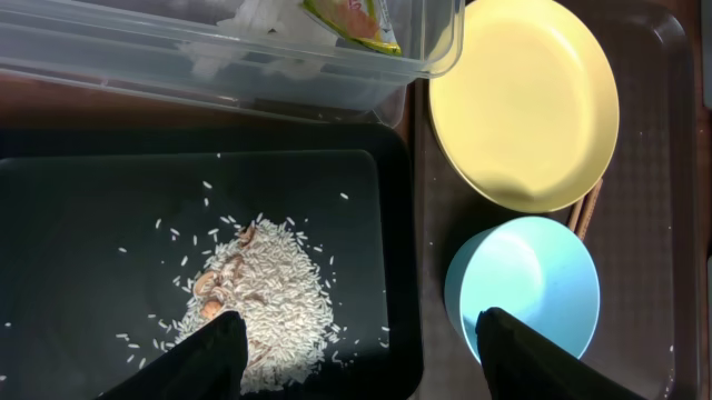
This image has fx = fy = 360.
(1) how far to the black tray at (92, 183) from the fingertips
(1) 22.0 centimeters (2) 44.0 centimeters (3) 11.0 centimeters
Solution: (1)
(2) how far to the light-blue bowl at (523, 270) from the fingertips
(1) 24.1 centimeters (2) 41.2 centimeters (3) 70.4 centimeters (4) 120.4 centimeters
Solution: (1)
